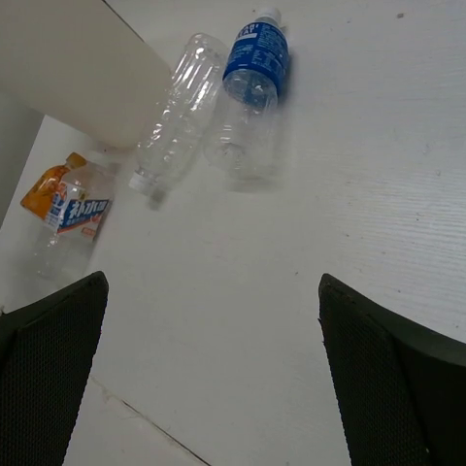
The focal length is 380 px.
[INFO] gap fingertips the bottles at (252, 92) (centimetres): 33
